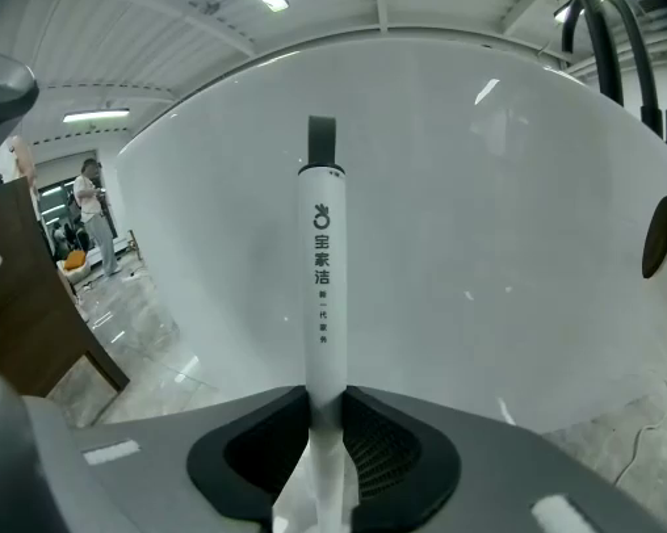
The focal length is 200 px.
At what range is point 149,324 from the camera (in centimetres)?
72.7

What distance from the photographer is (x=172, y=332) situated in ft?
2.209

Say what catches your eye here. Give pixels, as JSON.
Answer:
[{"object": "bathtub", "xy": [498, 236]}]

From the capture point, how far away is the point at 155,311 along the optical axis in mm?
834

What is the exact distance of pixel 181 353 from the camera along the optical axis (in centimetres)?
56.5

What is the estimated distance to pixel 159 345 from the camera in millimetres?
597
